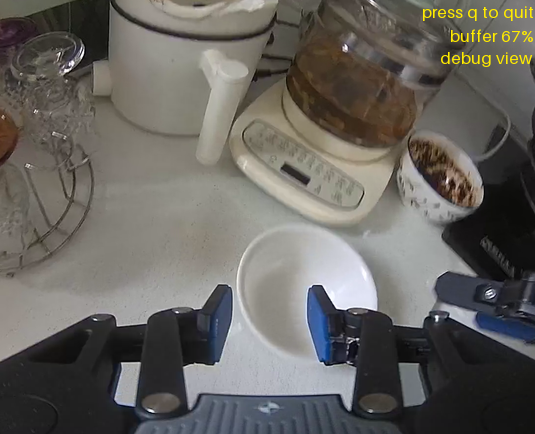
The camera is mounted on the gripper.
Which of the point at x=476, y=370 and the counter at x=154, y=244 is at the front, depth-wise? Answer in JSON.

{"answer": "point at x=476, y=370"}

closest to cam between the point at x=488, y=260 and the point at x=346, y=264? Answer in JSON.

{"answer": "point at x=346, y=264"}

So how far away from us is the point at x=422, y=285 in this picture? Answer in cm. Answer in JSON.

{"answer_cm": 38.0}

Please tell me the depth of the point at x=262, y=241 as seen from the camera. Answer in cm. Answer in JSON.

{"answer_cm": 29.4}

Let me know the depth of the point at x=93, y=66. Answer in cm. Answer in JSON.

{"answer_cm": 34.1}

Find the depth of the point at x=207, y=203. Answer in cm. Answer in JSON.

{"answer_cm": 35.5}

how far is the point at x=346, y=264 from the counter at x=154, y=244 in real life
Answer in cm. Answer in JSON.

{"answer_cm": 17.0}

